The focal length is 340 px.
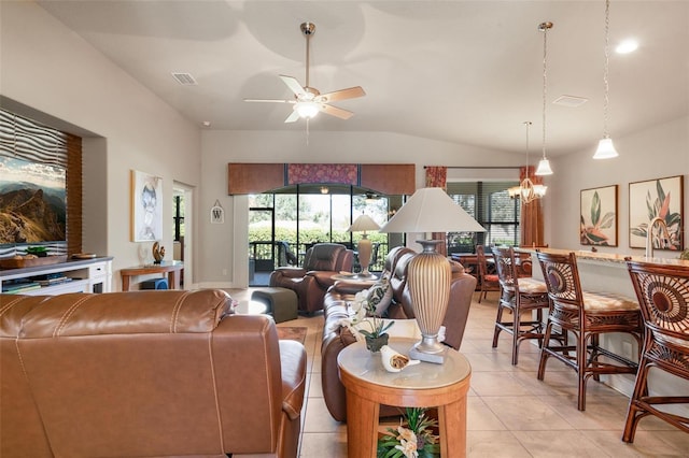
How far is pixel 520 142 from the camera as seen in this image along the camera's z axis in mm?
6543

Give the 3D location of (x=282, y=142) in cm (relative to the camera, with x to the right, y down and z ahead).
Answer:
(-130, -183, 715)

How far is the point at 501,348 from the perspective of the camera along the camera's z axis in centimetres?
361

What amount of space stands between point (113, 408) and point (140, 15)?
360 centimetres

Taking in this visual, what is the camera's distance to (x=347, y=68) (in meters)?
4.21

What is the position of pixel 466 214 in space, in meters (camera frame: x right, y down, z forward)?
(0.61, -0.07, 1.70)

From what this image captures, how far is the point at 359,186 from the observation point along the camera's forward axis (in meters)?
7.19

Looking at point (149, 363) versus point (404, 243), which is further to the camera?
point (404, 243)

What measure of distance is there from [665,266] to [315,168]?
600 cm

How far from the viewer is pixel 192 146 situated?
6.62m

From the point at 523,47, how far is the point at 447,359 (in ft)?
11.1

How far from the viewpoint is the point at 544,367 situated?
2.83m

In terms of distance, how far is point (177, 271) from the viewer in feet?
17.7

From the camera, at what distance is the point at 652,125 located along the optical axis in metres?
4.86

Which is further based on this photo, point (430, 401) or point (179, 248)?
point (179, 248)

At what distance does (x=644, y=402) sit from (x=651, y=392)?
54 cm

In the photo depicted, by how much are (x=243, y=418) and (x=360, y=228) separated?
12.9 ft

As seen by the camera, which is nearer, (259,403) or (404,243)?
(259,403)

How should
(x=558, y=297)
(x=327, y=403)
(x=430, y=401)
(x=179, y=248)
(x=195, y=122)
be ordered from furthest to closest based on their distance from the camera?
1. (x=179, y=248)
2. (x=195, y=122)
3. (x=558, y=297)
4. (x=327, y=403)
5. (x=430, y=401)

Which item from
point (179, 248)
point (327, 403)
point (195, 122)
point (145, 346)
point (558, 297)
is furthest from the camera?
point (179, 248)

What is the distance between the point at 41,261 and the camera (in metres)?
2.93

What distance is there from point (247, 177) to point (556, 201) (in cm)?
647

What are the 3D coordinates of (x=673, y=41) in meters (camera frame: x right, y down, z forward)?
(3.06, -1.75, 3.16)
